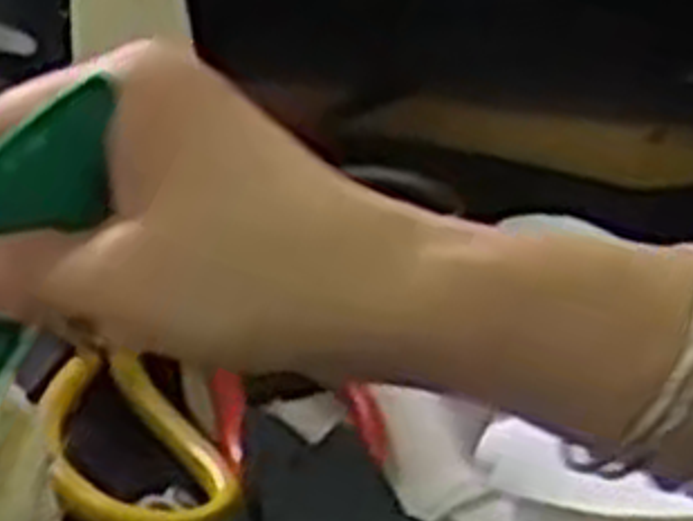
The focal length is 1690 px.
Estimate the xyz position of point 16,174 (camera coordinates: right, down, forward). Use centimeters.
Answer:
(-7.7, -2.0, 39.3)

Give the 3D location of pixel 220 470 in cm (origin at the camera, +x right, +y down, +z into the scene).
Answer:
(-3.9, 6.4, 51.7)

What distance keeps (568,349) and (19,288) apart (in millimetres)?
129

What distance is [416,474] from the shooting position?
20.71 inches

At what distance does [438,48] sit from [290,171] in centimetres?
29.5

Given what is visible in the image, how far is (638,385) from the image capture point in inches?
15.22

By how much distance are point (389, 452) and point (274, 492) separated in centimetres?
6.3

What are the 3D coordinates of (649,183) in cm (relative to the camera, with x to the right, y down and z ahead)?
(12.3, -3.1, 70.2)

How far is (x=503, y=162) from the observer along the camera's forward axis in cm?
69.5

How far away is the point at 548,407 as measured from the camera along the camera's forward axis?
40.2cm

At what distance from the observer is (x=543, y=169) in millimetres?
698

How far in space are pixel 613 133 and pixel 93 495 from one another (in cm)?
29.1

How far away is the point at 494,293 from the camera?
377mm

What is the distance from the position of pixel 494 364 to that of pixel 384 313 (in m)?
0.031

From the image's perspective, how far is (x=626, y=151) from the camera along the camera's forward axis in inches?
27.27

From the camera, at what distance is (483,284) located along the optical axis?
376 millimetres

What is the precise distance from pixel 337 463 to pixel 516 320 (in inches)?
5.36

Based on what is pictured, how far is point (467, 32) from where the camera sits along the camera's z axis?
0.657 metres
